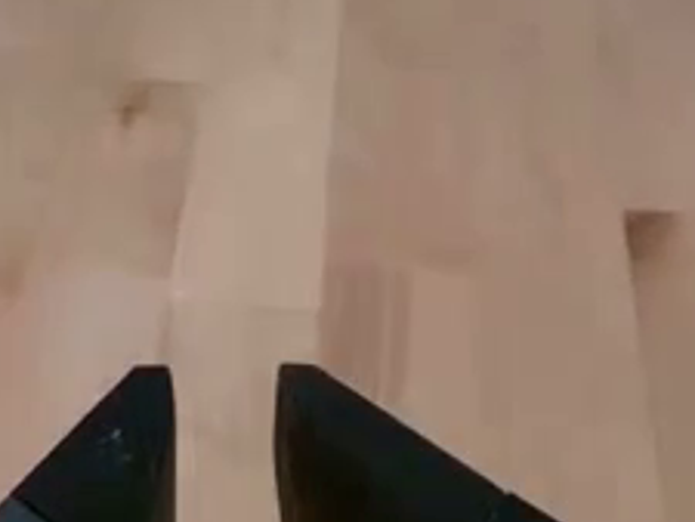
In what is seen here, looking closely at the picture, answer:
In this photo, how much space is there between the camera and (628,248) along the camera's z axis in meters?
0.34

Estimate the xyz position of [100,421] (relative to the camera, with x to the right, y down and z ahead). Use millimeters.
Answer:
(-22, 14, 87)

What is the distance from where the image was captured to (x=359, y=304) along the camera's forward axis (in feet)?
1.04

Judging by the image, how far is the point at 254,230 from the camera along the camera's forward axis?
0.33m

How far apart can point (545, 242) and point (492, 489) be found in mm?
265

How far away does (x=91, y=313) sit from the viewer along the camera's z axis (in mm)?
306

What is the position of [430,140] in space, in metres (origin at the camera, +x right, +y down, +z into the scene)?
(0.027, -0.042, 0.360)

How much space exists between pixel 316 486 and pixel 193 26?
1.054ft

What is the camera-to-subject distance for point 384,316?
1.036ft

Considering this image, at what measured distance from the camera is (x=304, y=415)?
94mm

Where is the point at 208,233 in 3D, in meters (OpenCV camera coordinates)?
(-0.046, -0.009, 0.329)

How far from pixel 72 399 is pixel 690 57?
0.840 ft

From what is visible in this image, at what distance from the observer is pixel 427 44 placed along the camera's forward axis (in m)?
0.39

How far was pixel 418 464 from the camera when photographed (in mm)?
83

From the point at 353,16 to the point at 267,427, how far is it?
17.8 centimetres

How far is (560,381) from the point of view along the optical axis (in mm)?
309

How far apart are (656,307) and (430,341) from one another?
70 mm
